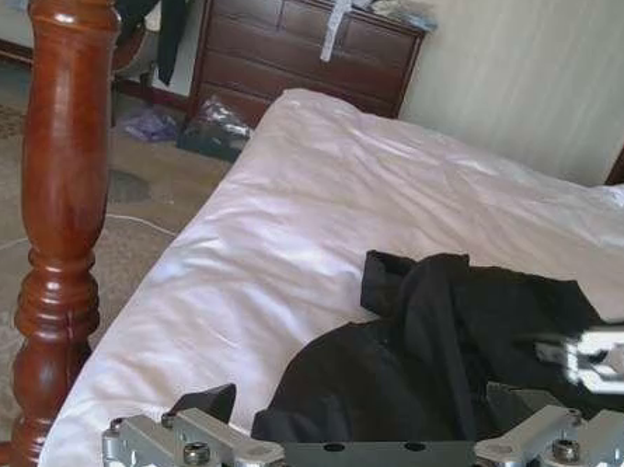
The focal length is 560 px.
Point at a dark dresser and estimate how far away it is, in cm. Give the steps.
Location: (264, 28)
Edge pixels: (201, 35), (402, 97)
Size in pixels = sqrt((402 - 201)^2 + (97 - 35)^2) = 210 px
Real size ≈ 112.7 cm
Depth = focal length * real size / size in pixels = 560 * 112.7 / 210 = 300.5 cm
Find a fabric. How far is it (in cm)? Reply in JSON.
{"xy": [333, 183], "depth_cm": 96.3}
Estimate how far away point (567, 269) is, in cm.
92.2
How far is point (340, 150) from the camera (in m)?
1.198
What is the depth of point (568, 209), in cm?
131.3
